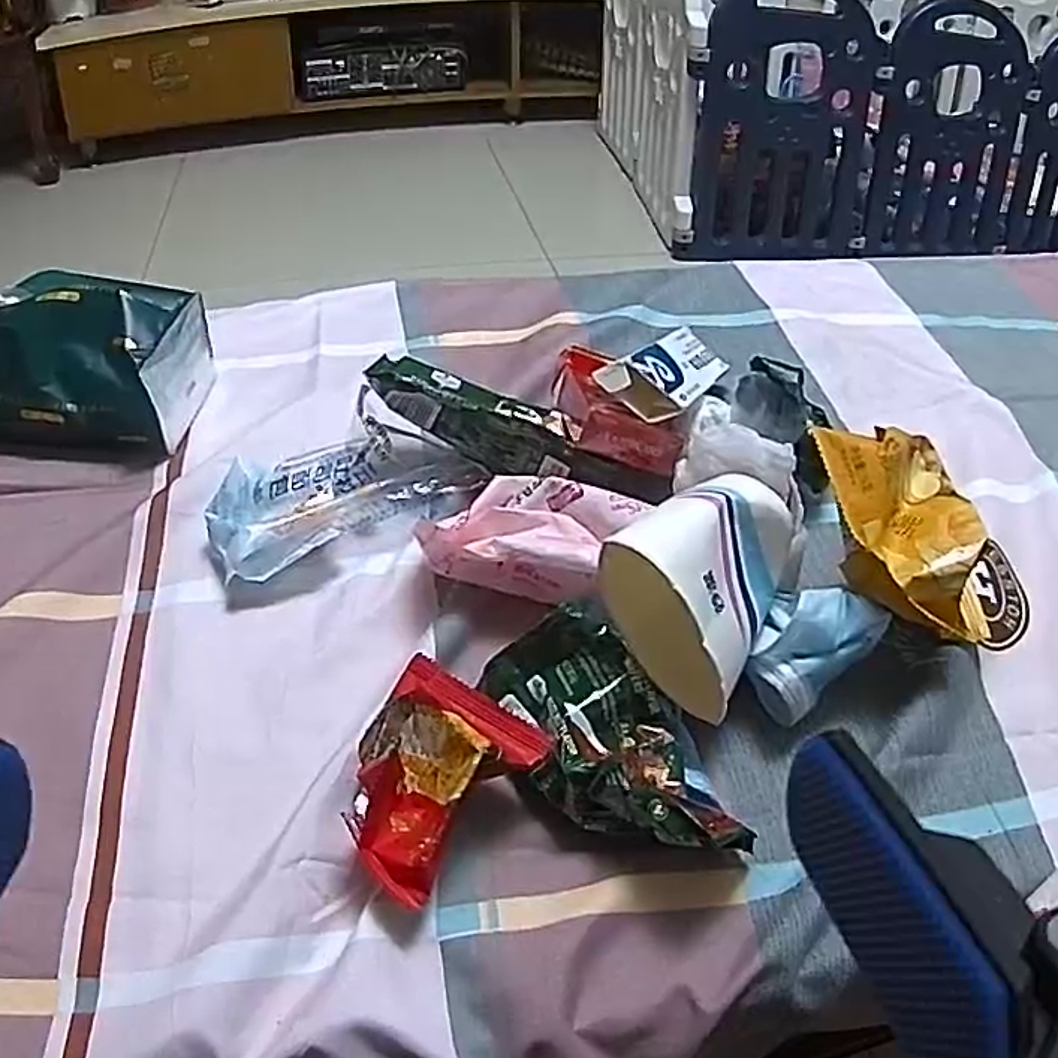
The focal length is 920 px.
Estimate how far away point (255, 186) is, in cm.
211.6
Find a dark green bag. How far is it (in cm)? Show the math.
Location: (72, 361)
Opposite edges: (73, 450), (86, 275)
Span in the image = √((86 − 73)² + (450 − 275)²) = 175 px
Actual span ≈ 10.7 cm
Distance from the camera = focal length × actual span / span in the image = 920 × 10.7 / 175 = 56.3 cm
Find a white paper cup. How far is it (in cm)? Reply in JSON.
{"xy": [696, 578], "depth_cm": 33.6}
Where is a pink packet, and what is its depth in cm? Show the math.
Location: (530, 537)
Opposite edges: (512, 595), (543, 477)
Span in the image = √((543 − 512)² + (595 − 477)²) = 122 px
Actual span ≈ 5.7 cm
Distance from the camera = focal length × actual span / span in the image = 920 × 5.7 / 122 = 43.0 cm
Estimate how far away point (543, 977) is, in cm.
29.4
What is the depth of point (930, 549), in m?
0.358
